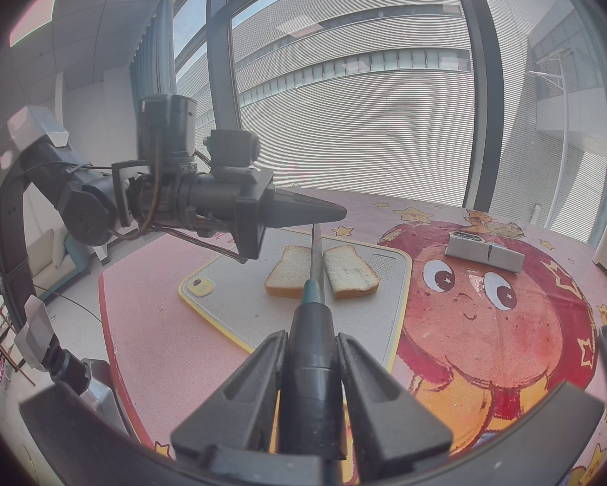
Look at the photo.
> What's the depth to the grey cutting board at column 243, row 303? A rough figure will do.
Around 18 cm.
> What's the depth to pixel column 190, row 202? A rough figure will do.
Around 14 cm.
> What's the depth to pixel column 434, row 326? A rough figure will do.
Around 13 cm.
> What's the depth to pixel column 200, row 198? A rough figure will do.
Around 14 cm.
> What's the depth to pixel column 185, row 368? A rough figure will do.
Around 12 cm.
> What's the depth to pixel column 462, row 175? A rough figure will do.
Around 57 cm.
